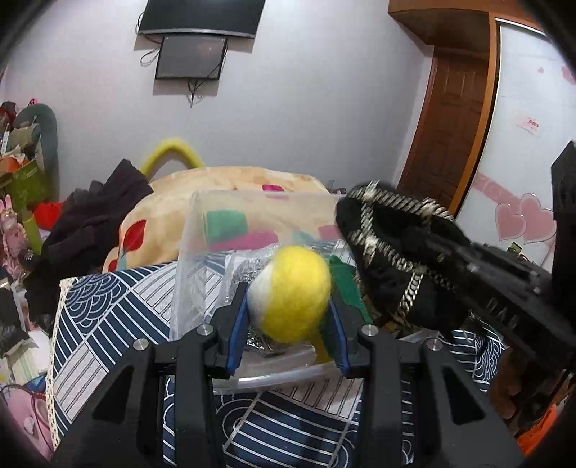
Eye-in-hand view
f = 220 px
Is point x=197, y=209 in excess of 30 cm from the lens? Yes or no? No.
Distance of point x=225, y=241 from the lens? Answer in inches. 8.4 in.
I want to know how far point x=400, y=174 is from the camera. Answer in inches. 82.3 in.
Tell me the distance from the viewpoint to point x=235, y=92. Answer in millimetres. 1169 mm.
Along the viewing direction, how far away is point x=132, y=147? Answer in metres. 1.075 m.
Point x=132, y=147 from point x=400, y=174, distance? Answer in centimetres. 241.6 cm.
